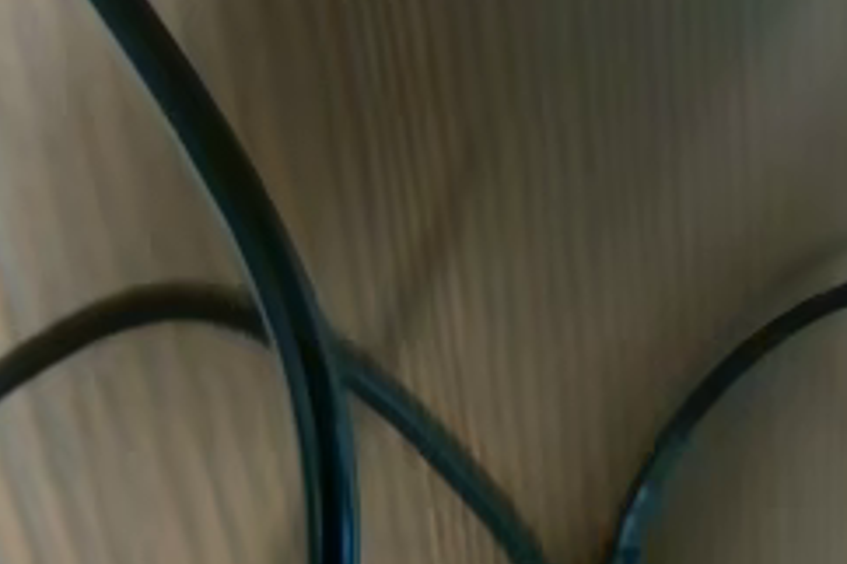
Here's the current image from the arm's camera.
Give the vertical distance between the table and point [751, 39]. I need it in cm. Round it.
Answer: Its height is 0 centimeters.
